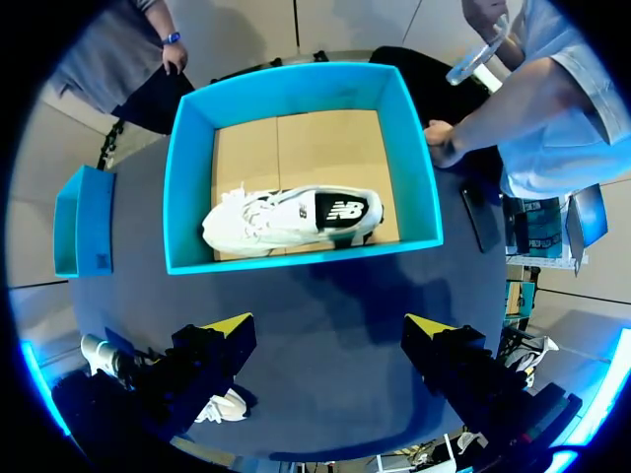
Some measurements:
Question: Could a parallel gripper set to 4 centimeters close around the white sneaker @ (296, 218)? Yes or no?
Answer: No.

